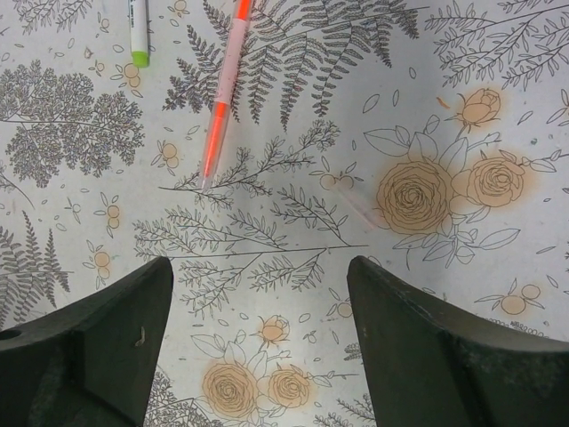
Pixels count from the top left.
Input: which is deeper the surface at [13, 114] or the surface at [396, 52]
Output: Comparing how far the surface at [13, 114] and the surface at [396, 52] are from the camera, the farther is the surface at [13, 114].
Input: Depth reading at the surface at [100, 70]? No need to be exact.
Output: Relative to the camera, the surface at [100, 70] sits at a depth of 0.25 m.
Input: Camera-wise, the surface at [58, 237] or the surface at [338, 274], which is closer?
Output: Of the surface at [58, 237] and the surface at [338, 274], the shallower in depth is the surface at [338, 274].
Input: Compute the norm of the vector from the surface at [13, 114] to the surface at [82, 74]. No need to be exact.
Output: In the real scene, the surface at [13, 114] and the surface at [82, 74] are separated by 0.07 m, point to point.
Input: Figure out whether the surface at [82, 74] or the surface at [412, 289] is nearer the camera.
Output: Looking at the surface at [412, 289] and the surface at [82, 74], what sits nearer the lens is the surface at [412, 289].
